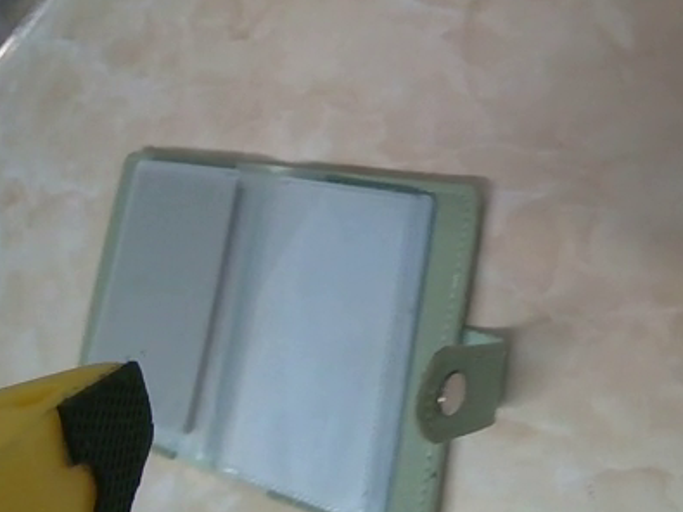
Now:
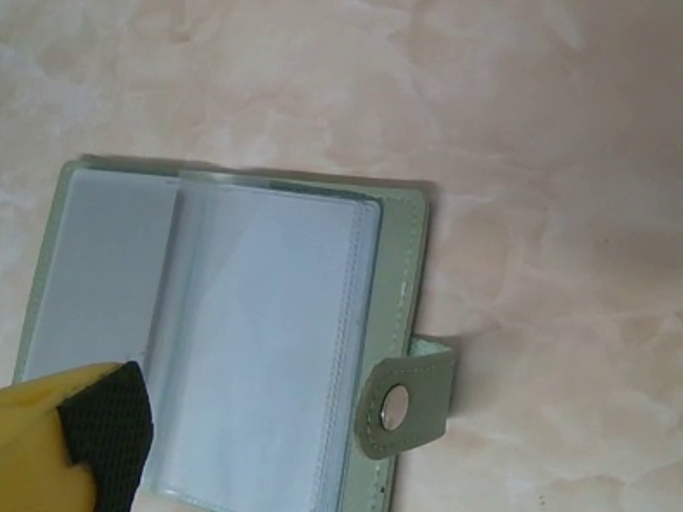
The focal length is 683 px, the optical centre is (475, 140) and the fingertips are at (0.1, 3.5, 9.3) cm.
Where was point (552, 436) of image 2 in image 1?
[601, 428]
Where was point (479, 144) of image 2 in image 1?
[531, 141]
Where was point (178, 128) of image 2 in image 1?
[237, 122]
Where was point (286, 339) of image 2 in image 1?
[341, 328]
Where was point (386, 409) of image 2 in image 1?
[444, 394]
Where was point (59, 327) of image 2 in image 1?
[124, 311]
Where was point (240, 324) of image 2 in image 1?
[296, 312]
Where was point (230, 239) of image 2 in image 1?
[288, 230]
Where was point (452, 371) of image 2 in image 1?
[503, 361]
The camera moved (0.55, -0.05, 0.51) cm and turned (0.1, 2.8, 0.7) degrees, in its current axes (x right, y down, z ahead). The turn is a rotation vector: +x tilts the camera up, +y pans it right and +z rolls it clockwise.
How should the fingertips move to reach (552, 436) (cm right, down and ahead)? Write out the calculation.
In image 1: (601, 428)
Lens distortion: small
With the camera's turn undone = (601, 428) rotated by (-0.1, -2.8, -0.7) degrees = (570, 426)
Shift in x = 570 - 552 = 18 px
Pixels from centre = 570 - 475 = 95 px
Depth = (focal length · move right - pixels from centre · move ahead) / shift = (683 · 0.55 - 95 · 0.51) / 18 = (375.65 - 48.45) / 18 = 327.2 / 18 = 18.2 cm
Right of the camera = (x - centre x) · depth / focal length = (552 - 475) · 18.2 / 683 = 2.1 cm
Down from the camera = (y - centre y) · depth / focal length = (436 - 140) · 18.2 / 683 = 7.9 cm
Offset = (right, down, depth) - fingertips = (2.1, 7.9, 18.2) - (0.1, 3.5, 9.3) = (2.0, 4.4, 8.9) cm
Between the fingers? no
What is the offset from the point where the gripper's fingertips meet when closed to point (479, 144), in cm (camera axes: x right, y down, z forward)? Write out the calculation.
In image 1: (531, 141)
Lens distortion: small
With the camera's turn undone = (531, 141) rotated by (-0.1, -2.8, -0.7) degrees = (498, 142)
Shift in x = 498 - 479 = 19 px
Pixels from centre = 498 - 475 = 23 px
Depth = (focal length · move right - pixels from centre · move ahead) / shift = (683 · 0.55 - 23 · 0.51) / 19 = (375.65 - 11.73) / 19 = 363.92 / 19 = 19.2 cm
Right of the camera = (x - centre x) · depth / focal length = (479 - 475) · 19.2 / 683 = 0.1 cm
Down from the camera = (y - centre y) · depth / focal length = (144 - 140) · 19.2 / 683 = 0.1 cm
Offset = (right, down, depth) - fingertips = (0.1, 0.1, 19.2) - (0.1, 3.5, 9.3) = (0.0, -3.4, 9.9) cm
Between the fingers? no
